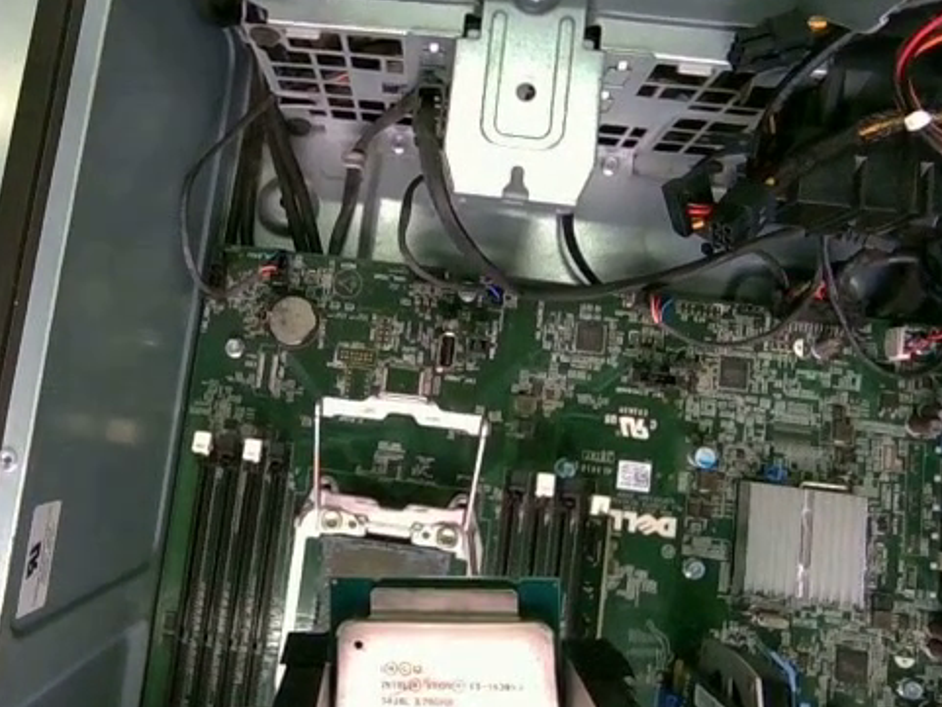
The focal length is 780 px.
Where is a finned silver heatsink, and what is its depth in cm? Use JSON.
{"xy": [801, 535], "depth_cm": 29.1}
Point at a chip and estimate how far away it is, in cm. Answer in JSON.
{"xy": [733, 369], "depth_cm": 31.1}
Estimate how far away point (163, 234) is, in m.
0.279
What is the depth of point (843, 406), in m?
0.306
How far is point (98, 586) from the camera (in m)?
0.259
